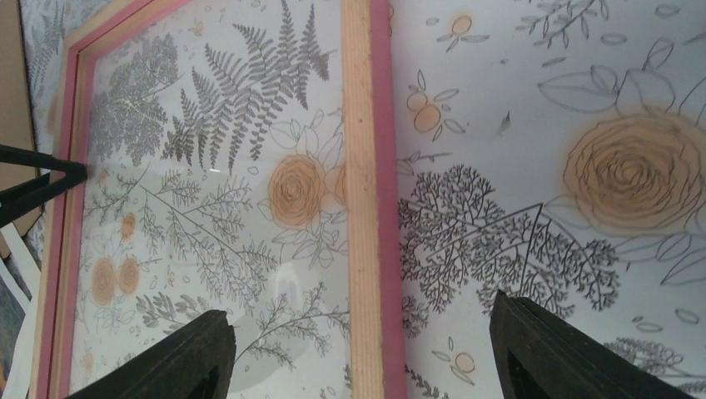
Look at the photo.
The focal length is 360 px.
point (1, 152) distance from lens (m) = 0.262
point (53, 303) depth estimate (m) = 0.299
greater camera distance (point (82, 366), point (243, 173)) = point (82, 366)
